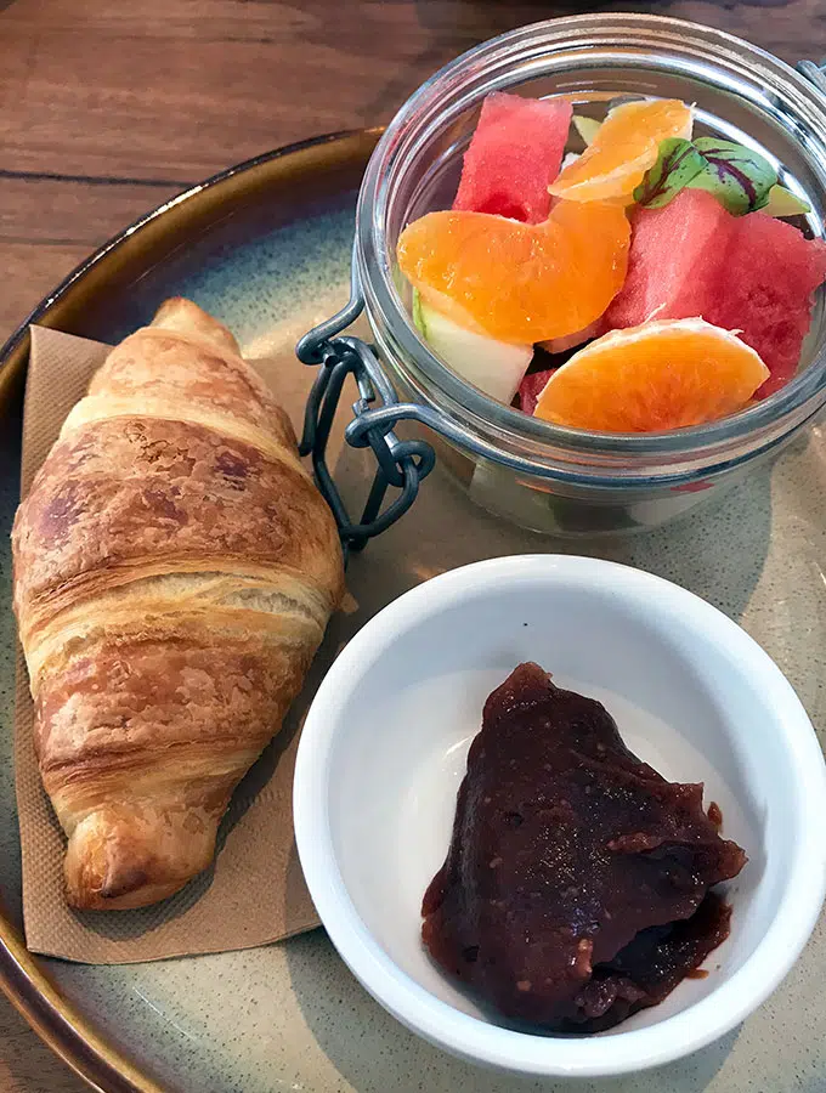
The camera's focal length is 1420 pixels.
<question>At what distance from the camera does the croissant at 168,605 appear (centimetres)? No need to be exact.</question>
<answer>31 cm</answer>
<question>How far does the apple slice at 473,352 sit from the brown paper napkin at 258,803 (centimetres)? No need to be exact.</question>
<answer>12 cm</answer>
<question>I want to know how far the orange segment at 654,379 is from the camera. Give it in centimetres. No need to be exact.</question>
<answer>30 cm</answer>
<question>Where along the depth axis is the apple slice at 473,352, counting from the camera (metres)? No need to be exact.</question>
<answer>0.31 m</answer>
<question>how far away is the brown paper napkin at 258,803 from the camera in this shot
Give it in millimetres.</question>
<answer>331 mm</answer>
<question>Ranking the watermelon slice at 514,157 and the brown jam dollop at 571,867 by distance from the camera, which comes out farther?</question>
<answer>the watermelon slice</answer>
